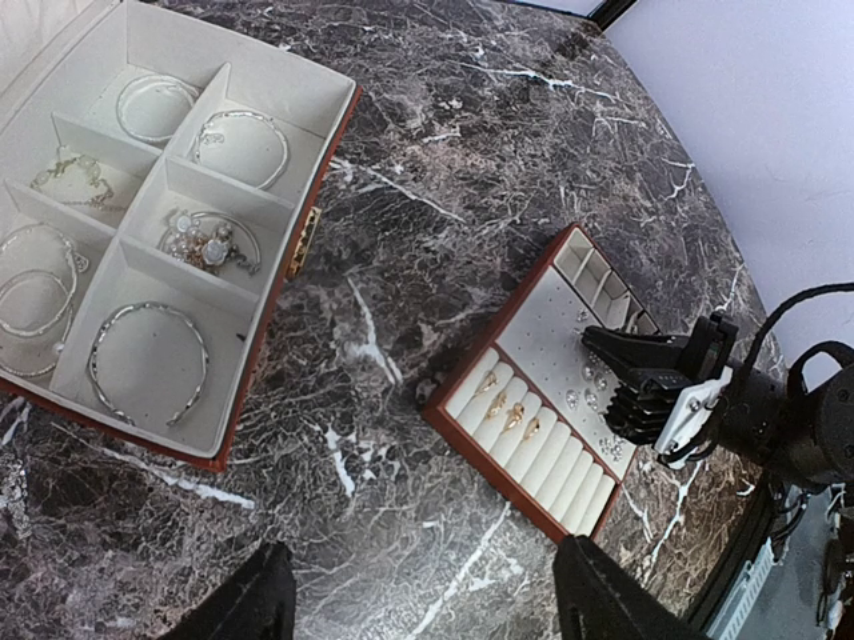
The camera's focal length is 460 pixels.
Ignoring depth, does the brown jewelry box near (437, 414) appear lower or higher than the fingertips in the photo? higher
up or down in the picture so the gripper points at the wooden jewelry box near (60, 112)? up
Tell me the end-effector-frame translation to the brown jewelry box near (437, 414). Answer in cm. right by 0.9 centimeters, down by 6.6 centimeters, forward by 15.2 centimeters
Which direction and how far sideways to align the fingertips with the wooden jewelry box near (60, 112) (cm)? left by 20.2 centimeters
